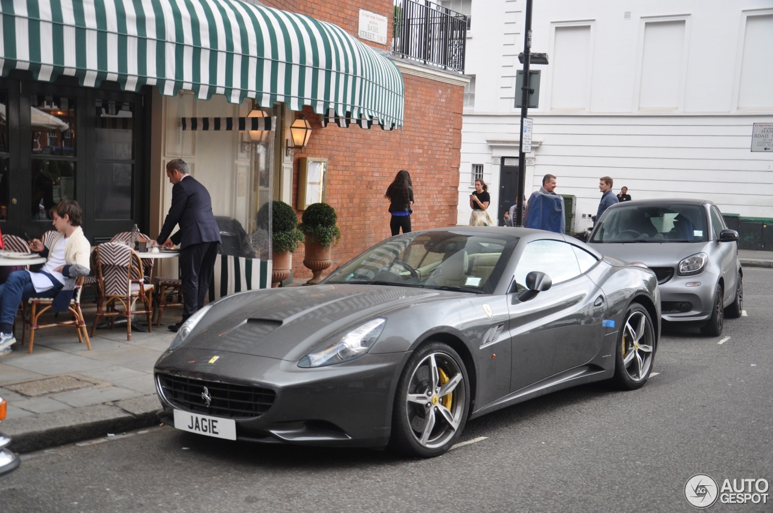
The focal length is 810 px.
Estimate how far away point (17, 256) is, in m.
7.77
